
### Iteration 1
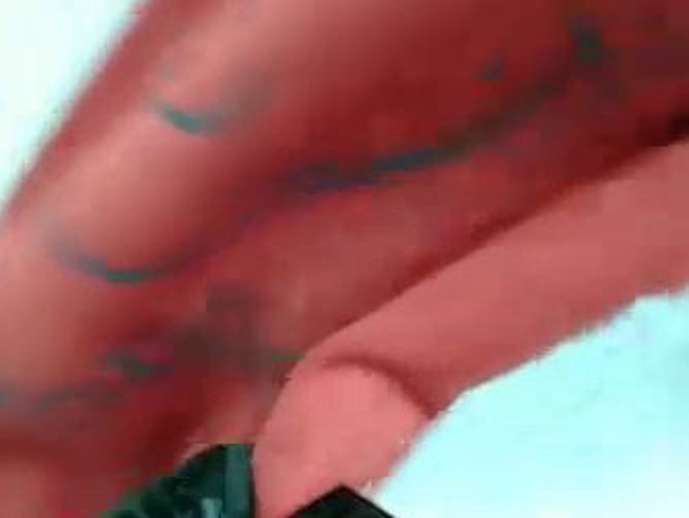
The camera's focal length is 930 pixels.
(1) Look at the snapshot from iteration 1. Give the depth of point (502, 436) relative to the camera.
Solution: about 191 mm
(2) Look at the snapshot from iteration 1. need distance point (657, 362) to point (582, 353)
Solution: about 14 mm

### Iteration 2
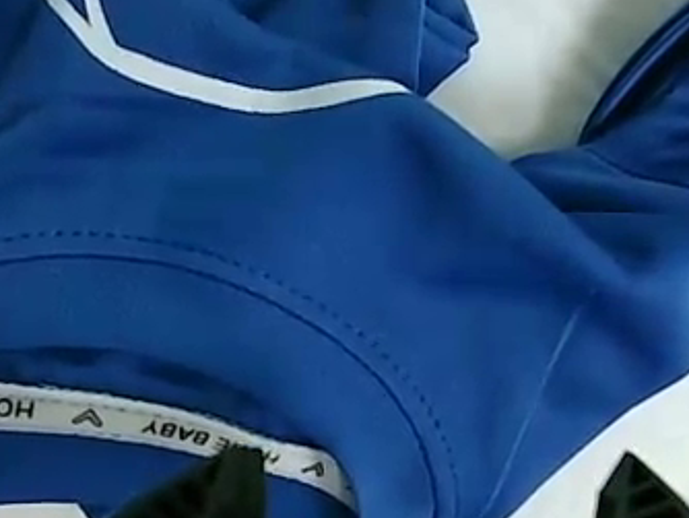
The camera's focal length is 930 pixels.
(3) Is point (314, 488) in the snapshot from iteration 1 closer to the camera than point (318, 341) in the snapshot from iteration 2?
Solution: yes
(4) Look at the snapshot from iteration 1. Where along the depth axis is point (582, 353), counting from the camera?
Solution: about 185 mm
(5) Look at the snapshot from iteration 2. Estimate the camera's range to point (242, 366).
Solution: about 173 mm
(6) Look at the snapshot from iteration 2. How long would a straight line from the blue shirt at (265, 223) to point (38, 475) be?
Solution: about 66 mm
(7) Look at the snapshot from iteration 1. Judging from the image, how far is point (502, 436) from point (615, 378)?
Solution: about 25 mm
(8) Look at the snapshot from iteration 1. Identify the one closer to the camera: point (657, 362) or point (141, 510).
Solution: point (141, 510)
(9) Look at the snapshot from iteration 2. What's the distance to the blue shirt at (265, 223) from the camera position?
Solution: about 173 mm
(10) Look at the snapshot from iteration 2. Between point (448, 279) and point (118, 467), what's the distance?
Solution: about 73 mm
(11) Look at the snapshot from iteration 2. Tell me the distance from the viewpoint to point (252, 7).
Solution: about 189 mm
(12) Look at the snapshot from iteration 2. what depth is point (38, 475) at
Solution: about 175 mm
